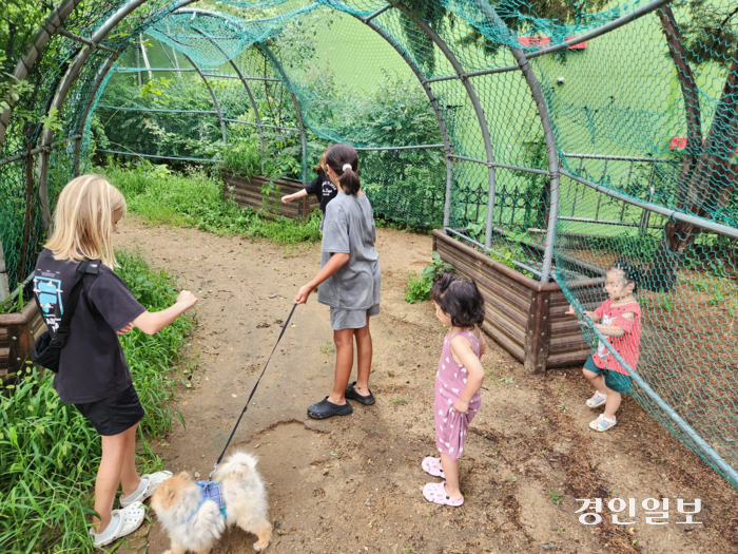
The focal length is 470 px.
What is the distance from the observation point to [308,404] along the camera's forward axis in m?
3.38

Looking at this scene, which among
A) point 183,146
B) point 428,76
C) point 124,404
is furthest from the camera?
point 183,146

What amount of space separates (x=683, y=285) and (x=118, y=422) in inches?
213

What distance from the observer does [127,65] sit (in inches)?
471

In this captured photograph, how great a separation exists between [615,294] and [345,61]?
7.62 m

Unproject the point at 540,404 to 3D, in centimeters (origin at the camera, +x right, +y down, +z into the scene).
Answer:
(122, 90, 336)

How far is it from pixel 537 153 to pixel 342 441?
4156mm

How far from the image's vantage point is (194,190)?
8.85 metres

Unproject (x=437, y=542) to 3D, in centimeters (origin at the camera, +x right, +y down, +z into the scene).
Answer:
(32, 125, 223)

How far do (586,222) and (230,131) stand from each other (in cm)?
688

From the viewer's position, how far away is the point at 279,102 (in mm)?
8102

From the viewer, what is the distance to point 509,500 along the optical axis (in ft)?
8.17

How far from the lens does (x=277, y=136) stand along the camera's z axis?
8094 mm

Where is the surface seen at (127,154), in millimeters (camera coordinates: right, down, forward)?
(-5599, -2830, 10961)

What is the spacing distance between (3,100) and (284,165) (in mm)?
5368

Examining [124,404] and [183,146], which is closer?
[124,404]

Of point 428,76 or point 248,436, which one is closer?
point 248,436

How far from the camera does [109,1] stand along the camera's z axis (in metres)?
3.41

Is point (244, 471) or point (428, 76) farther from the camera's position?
point (428, 76)

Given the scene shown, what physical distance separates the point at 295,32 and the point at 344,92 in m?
1.72

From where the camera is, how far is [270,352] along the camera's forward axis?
162 inches

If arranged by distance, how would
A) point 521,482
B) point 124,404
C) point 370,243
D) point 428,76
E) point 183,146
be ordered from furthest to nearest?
1. point 183,146
2. point 428,76
3. point 370,243
4. point 521,482
5. point 124,404

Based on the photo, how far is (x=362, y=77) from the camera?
31.2 feet
